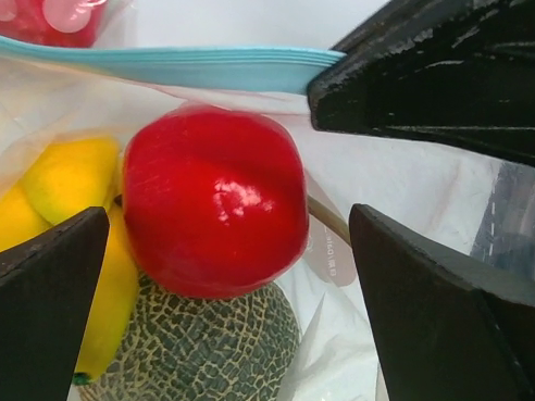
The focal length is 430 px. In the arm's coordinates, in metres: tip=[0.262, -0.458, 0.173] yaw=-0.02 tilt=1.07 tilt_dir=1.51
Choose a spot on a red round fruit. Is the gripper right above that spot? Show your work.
Red round fruit: at (212, 201)
Spot straight below the gripper: (226, 216)
Gap right in the picture ≈ -0.006 m
Gap up in the picture ≈ 0.004 m
Picture right, in the arm's axes = (cos(yaw), sin(yaw)) = (cos(-0.02), sin(-0.02)) = (1.000, -0.020)
Picture up, in the arm's axes = (-sin(yaw), cos(yaw)) = (0.020, 1.000)
Move = gap right * picture right + gap up * picture up = -0.006 * (1.000, -0.020) + 0.004 * (0.020, 1.000) = (-0.006, 0.004) m
Goal = tip + move = (0.262, -0.458) + (-0.006, 0.004) = (0.256, -0.454) m
Distance to move = sqrt((-0.006)^2 + 0.004^2) = 0.007 m
Lined up (within 0.02 m)? 0.007 < 0.02, so yes
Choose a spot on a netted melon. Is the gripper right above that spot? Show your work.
Netted melon: at (196, 359)
Spot straight below the gripper: (226, 216)
Gap right in the picture ≈ -0.011 m
Gap up in the picture ≈ -0.058 m
Picture right, in the arm's axes = (cos(yaw), sin(yaw)) = (cos(-0.02), sin(-0.02)) = (1.000, -0.020)
Picture up, in the arm's axes = (-sin(yaw), cos(yaw)) = (0.020, 1.000)
Move = gap right * picture right + gap up * picture up = -0.011 * (1.000, -0.020) + (-0.058) * (0.020, 1.000) = (-0.012, -0.058) m
Goal = tip + move = (0.262, -0.458) + (-0.012, -0.058) = (0.250, -0.516) m
Distance to move = sqrt((-0.012)^2 + (-0.058)^2) = 0.059 m
Lined up (within 0.02 m)? 0.059 >= 0.02, so no
